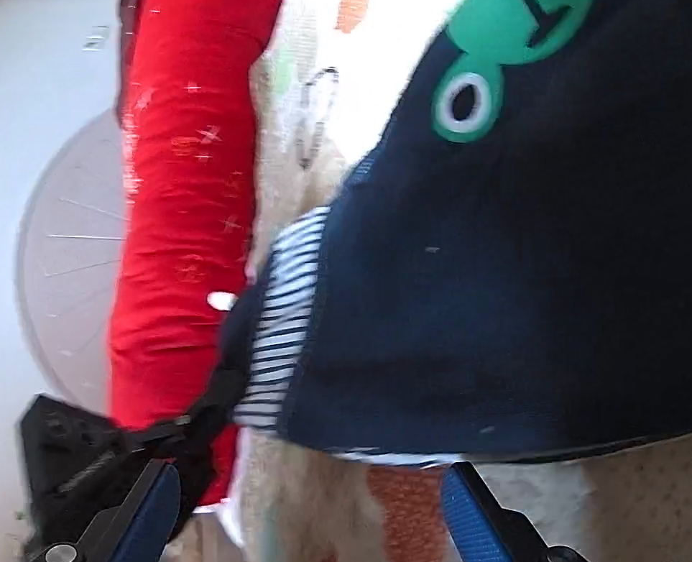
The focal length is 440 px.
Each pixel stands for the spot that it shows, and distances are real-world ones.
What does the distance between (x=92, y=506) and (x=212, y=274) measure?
0.40 meters

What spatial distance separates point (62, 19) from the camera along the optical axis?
1610 mm

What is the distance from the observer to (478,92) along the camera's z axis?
13.8 cm

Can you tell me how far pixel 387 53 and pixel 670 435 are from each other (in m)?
0.24

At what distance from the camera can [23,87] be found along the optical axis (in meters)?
1.43

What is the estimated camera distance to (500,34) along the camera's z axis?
127 mm

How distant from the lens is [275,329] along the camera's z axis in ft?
0.75

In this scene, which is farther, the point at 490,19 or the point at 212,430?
the point at 212,430

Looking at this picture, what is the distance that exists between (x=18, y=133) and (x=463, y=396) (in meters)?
1.95

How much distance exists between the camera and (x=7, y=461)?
104.2cm

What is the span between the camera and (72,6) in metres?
1.66

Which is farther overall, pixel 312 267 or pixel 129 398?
pixel 129 398

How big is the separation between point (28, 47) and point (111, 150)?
879 millimetres

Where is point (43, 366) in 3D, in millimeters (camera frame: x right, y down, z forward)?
(-971, 243, 1160)

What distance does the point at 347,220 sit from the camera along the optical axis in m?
0.21

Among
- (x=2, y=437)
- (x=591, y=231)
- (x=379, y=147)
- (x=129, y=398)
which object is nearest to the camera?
(x=591, y=231)

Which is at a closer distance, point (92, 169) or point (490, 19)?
point (490, 19)

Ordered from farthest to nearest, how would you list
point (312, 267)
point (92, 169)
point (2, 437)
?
point (92, 169)
point (2, 437)
point (312, 267)

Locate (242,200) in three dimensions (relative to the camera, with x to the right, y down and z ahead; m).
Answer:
(-0.138, -0.112, 0.583)

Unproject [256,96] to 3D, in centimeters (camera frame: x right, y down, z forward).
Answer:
(-12.5, -27.6, 60.3)

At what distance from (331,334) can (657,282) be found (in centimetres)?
14.4

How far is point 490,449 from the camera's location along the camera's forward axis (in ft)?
0.40

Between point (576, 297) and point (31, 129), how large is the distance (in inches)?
77.64
